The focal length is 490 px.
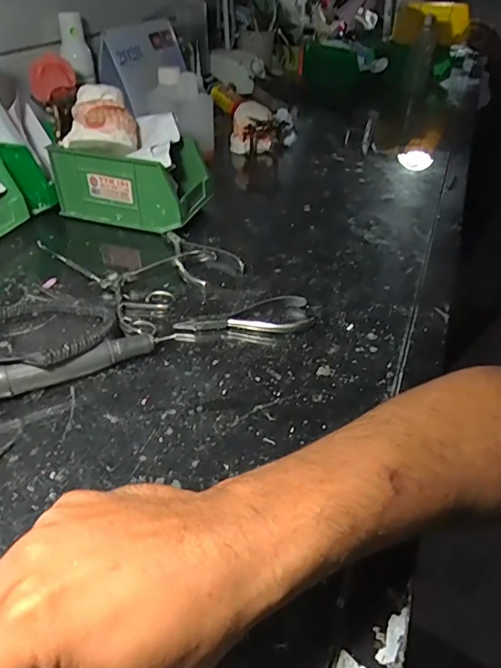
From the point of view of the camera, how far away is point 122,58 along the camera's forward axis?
2.803 ft

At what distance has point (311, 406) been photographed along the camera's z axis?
37.5cm

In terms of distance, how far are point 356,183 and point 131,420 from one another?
55.1 centimetres

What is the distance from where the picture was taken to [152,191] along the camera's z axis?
567 mm

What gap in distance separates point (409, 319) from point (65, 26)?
0.71 m

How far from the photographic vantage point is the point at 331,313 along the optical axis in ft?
1.55

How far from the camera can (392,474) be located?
0.23 metres

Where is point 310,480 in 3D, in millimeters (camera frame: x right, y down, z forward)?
(27, 66, 221)

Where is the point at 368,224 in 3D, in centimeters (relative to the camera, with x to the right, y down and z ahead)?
(15.2, -14.0, 62.8)

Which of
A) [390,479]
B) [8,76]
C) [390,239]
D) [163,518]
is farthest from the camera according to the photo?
[8,76]

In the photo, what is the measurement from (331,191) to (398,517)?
576 mm

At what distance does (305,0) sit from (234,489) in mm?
2354

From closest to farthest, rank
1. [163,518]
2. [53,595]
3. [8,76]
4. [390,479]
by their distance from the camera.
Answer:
[53,595] < [163,518] < [390,479] < [8,76]

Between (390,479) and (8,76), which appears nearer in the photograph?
(390,479)

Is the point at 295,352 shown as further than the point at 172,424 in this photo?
Yes

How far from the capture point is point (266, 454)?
13.33 inches

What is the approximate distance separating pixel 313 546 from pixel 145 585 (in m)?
0.07

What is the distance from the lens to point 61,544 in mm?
172

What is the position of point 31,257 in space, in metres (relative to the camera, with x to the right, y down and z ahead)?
(-0.247, -0.086, 0.551)

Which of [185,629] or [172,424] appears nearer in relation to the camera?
[185,629]

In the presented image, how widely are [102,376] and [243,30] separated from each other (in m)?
1.23

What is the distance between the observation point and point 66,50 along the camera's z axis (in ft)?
2.58

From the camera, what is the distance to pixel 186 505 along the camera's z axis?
20.8 cm
